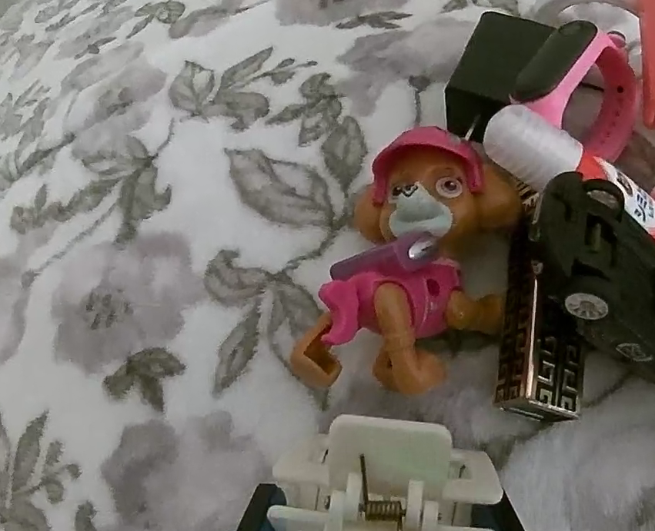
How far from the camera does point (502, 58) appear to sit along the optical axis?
15.1 cm

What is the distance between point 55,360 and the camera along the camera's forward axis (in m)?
0.170

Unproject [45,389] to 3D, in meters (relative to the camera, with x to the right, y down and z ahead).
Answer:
(-0.117, 0.043, 0.165)

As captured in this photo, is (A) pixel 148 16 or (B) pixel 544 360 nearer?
(B) pixel 544 360

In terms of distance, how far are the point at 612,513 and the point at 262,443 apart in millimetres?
106

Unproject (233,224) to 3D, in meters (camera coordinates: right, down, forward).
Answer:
(-0.035, -0.016, 0.176)

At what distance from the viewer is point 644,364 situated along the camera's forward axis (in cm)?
10.1

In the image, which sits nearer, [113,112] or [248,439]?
[248,439]

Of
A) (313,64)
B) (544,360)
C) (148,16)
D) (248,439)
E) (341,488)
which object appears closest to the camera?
(341,488)

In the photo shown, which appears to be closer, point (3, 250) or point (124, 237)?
point (124, 237)

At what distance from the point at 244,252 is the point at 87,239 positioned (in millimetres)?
83

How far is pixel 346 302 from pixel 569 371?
0.201 feet

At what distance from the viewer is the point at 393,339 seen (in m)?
0.110

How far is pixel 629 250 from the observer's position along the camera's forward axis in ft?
0.324

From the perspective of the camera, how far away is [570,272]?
0.090 meters

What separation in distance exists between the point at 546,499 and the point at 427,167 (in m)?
0.099

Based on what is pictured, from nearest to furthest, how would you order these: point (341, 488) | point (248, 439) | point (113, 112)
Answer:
point (341, 488), point (248, 439), point (113, 112)

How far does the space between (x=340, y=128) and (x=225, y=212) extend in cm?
5.6

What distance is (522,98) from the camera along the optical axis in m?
0.131

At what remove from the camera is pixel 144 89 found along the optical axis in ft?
0.787

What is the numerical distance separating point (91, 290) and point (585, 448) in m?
0.189

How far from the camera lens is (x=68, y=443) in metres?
0.151

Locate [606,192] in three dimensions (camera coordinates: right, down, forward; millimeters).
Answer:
(65, -21, 99)
